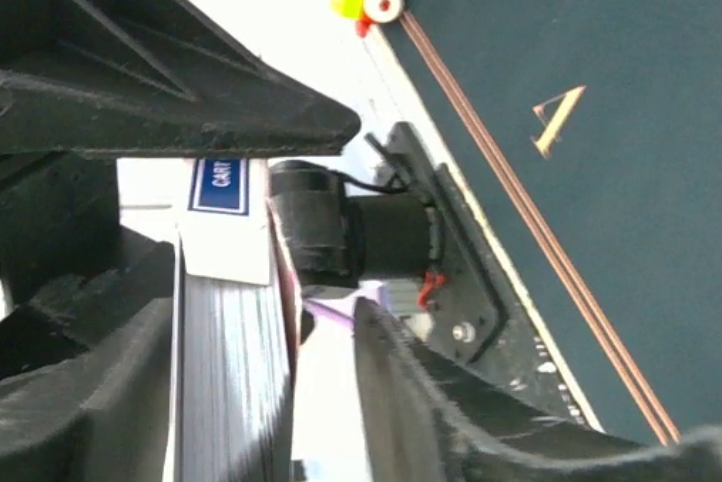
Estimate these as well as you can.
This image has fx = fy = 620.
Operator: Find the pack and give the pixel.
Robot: <234, 412>
